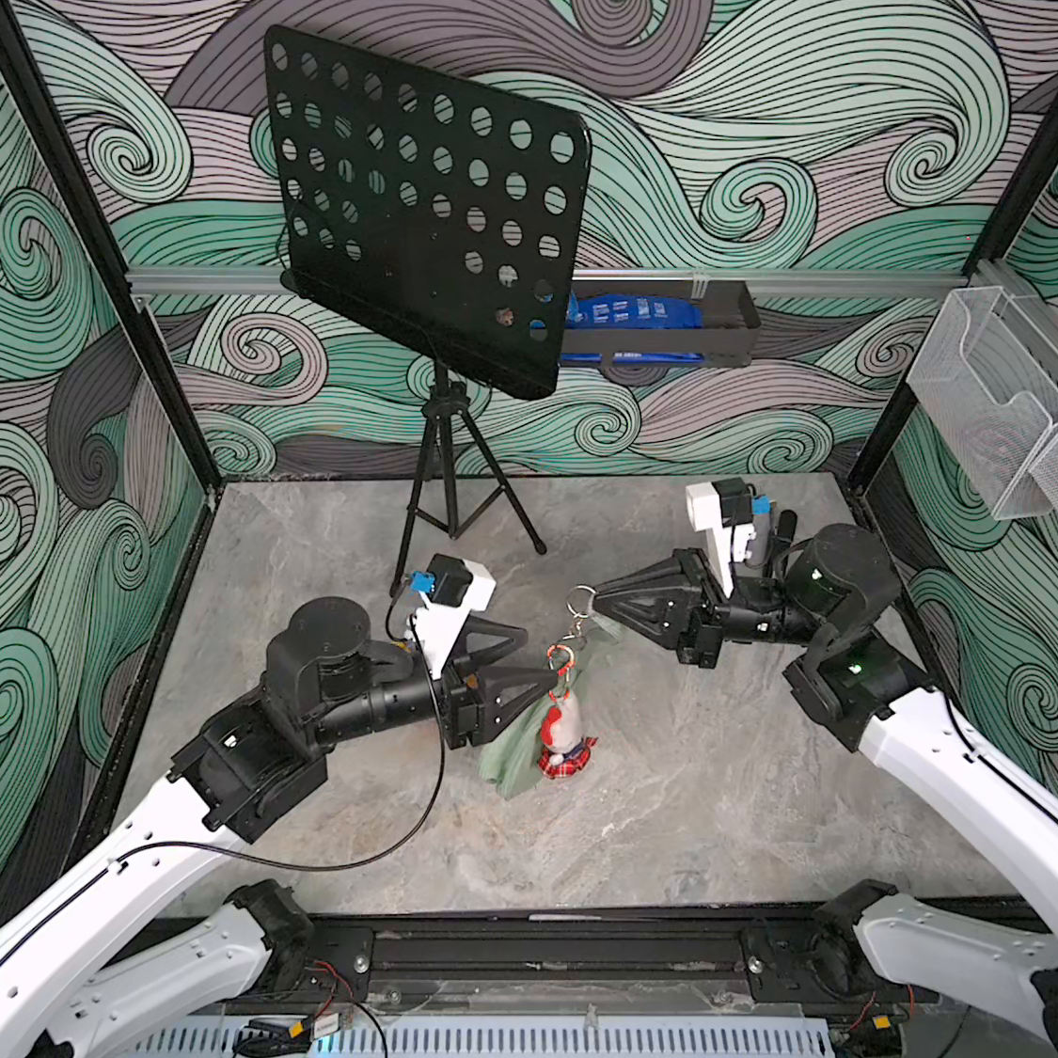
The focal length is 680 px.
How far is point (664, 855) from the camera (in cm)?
82.7
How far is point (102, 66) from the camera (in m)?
0.783
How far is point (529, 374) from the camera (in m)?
0.741
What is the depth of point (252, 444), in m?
1.228
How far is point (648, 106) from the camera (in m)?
0.817
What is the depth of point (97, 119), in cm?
82.9
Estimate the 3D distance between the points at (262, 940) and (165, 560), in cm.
68.0
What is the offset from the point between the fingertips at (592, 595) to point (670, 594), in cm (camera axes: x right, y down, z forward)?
6.1, -0.3, -2.7
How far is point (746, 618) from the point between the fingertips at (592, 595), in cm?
12.7
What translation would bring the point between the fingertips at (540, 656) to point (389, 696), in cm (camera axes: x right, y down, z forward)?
-12.1, 1.8, -7.2
